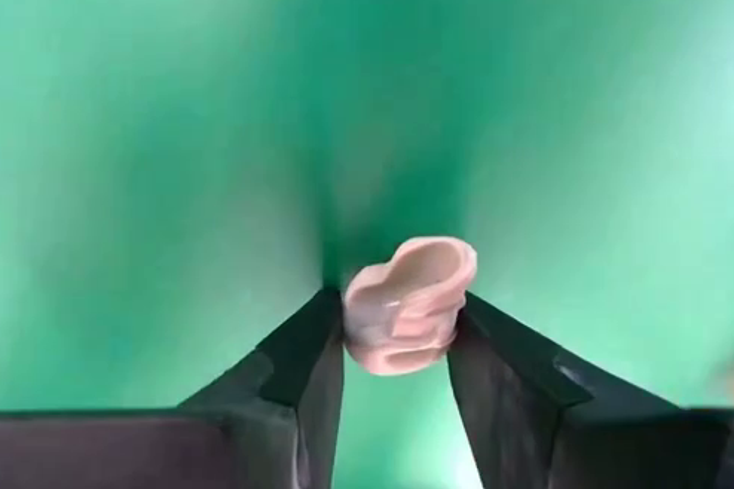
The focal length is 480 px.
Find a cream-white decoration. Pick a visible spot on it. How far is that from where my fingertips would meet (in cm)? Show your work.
Where the fingertips would meet: pixel (395, 312), depth ≈ 11.0 cm
Cream-white decoration: pixel (409, 305), depth ≈ 9.1 cm
Forward = object depth − fingertip depth = 9.1 − 11.0 = -1.9 cm
Right of the fingertips ≈ 0.1 cm
Down from the fingertips ≈ -0.5 cm
Straight-line distance = √(forward² + right² + down²) = √((-1.9)² + 0.1² + (-0.5)²) = 2.0 cm
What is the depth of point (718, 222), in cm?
10.7
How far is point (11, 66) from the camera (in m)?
0.078
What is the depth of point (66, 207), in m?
0.092
